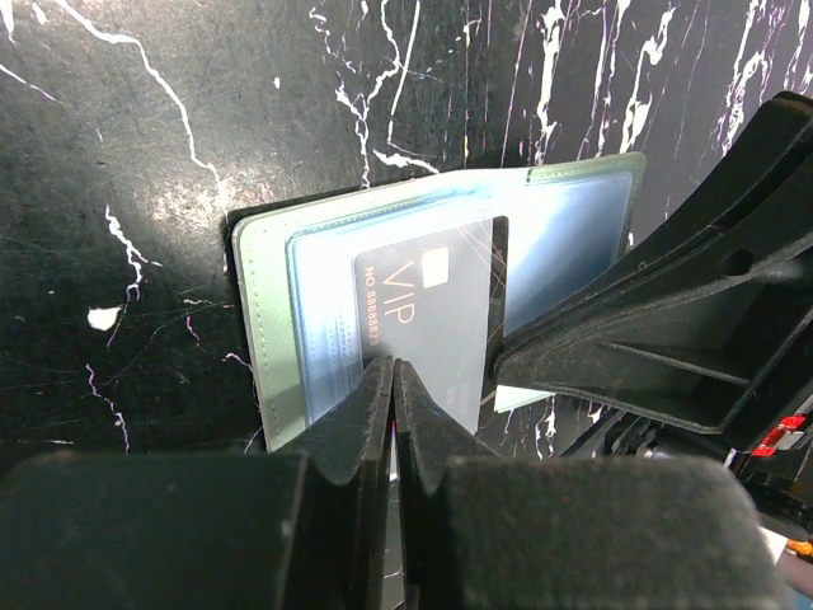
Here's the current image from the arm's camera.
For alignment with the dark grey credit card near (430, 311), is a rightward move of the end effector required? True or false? true
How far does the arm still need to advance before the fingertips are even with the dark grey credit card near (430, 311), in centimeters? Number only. 1.6
